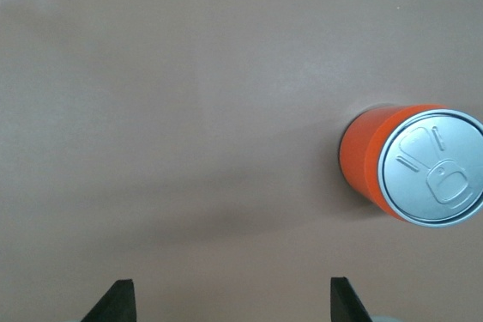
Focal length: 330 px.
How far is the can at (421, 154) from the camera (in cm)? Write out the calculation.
Actual size ≈ 16.3 cm
Opposite edges: (401, 218), (437, 104)
Apparent size = √((437 - 401)² + (218 - 104)²) = 120 px
Depth = focal length · actual size / apparent size = 330 · 16.3 / 120 = 44.8 cm
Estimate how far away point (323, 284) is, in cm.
69.9
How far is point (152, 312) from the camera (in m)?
0.723
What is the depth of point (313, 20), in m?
0.623
